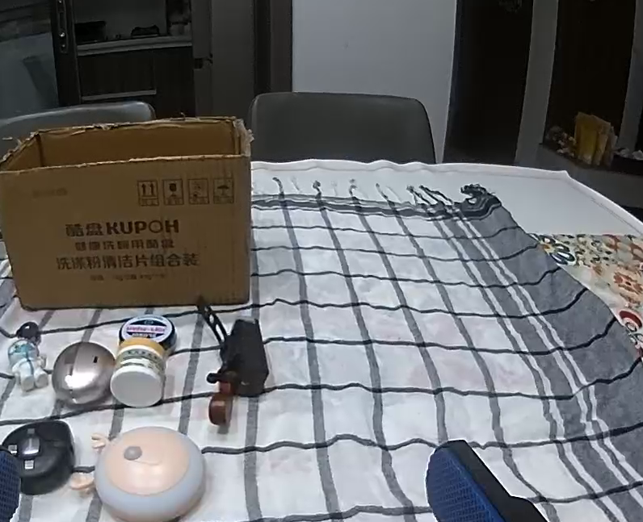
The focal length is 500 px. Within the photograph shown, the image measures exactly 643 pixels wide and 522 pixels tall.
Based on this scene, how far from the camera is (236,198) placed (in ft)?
1.349

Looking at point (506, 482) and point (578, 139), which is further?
point (578, 139)

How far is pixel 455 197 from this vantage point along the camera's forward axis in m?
0.784

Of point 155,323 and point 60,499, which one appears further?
point 155,323

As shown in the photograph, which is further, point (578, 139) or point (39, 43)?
point (578, 139)

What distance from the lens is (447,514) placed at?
0.097 meters

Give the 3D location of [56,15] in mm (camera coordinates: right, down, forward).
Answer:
(-833, -855, 1354)

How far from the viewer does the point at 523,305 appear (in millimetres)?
516

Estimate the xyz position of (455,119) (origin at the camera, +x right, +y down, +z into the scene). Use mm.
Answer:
(535, -548, 1849)

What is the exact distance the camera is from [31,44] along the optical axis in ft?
4.568

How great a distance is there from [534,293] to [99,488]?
1.592ft

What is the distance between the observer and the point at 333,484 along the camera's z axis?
0.302 meters

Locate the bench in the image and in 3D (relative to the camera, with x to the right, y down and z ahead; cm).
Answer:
(376, 393), at (4.5, 10.3, 38.3)

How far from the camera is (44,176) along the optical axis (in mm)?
366

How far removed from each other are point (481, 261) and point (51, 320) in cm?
48.9

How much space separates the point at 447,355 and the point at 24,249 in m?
0.395

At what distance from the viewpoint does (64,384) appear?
0.323 metres

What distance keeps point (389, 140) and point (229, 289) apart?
1.952 ft

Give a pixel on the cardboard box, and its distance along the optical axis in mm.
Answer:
[125, 224], 402 mm
